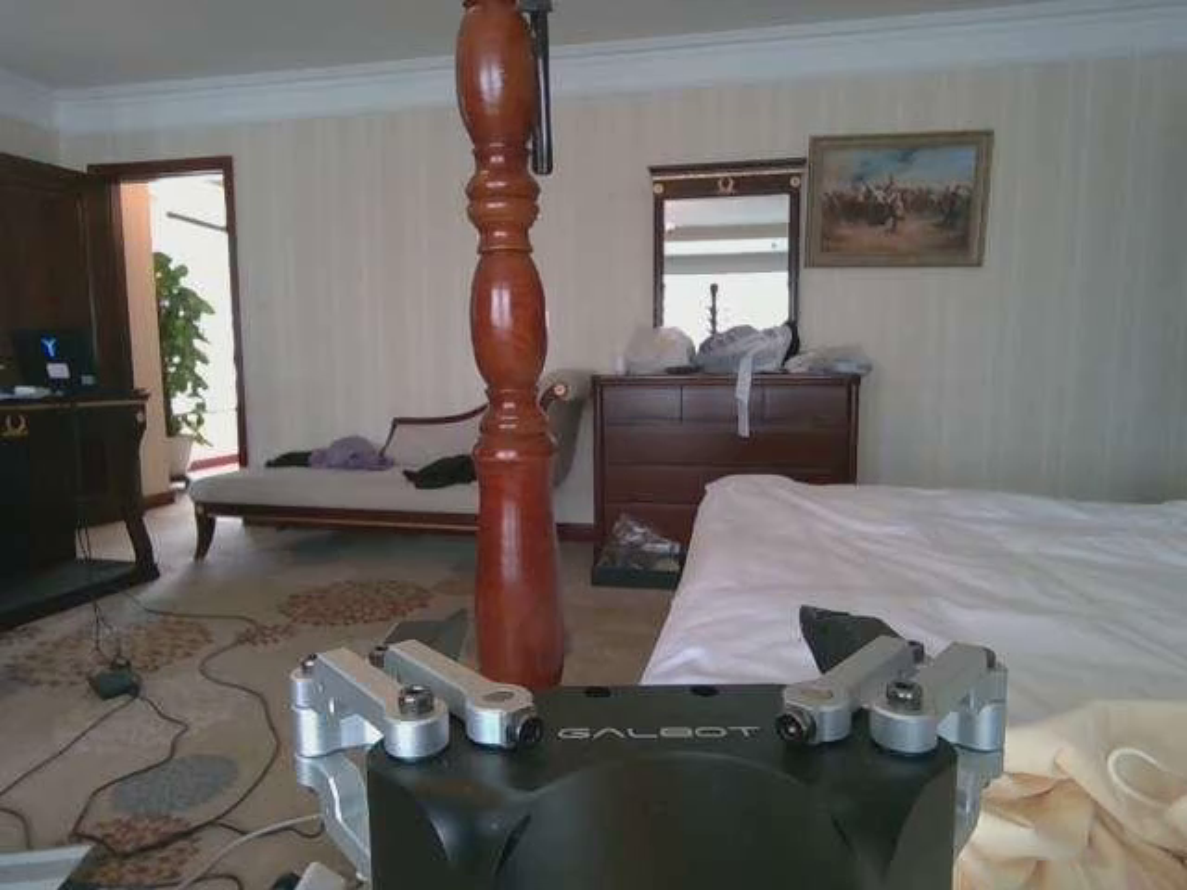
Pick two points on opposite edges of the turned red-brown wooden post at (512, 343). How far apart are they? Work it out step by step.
Physical span ≈ 7.2 cm
Edge pixels: (473, 345), (545, 342)
Apparent span = √((545 - 473)² + (345 - 342)²) = 72 px
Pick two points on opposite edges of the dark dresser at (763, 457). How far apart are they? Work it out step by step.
Physical span ≈ 114.0 cm
Edge pixels: (596, 461), (855, 456)
Apparent span = √((855 - 596)² + (461 - 456)²) = 259 px
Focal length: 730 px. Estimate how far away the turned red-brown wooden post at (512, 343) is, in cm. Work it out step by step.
Depth = focal length · physical span / apparent span = 730 · 7.2 / 72 = 73.0 cm
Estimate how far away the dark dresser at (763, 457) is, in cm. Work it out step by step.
Depth = focal length · physical span / apparent span = 730 · 114.0 / 259 = 321.3 cm
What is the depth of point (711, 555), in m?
1.11
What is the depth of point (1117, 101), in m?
3.25
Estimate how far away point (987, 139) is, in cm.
335.0
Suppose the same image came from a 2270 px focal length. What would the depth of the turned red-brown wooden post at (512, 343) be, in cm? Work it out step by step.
Depth = focal length · physical span / apparent span = 2270 · 7.2 / 72 = 227.0 cm
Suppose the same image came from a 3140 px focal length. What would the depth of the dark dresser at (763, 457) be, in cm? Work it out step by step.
Depth = focal length · physical span / apparent span = 3140 · 114.0 / 259 = 1382.1 cm
